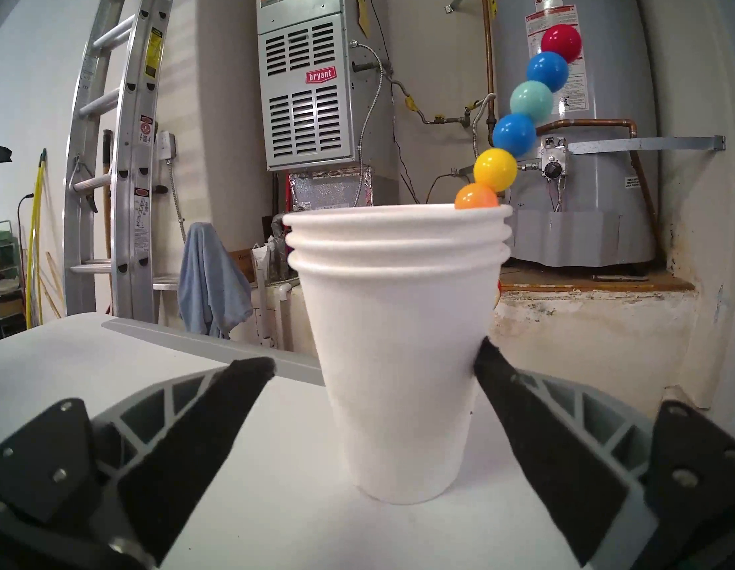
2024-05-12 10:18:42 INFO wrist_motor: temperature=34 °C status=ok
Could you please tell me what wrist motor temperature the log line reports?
The log line reports a wrist motor temperature of 34 °C.
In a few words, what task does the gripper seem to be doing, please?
Grasping the stacked paper cups
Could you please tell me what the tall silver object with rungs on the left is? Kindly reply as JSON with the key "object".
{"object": "ladder"}
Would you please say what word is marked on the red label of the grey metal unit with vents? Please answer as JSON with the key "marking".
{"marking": "bryant"}
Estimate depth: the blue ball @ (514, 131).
12.2 cm
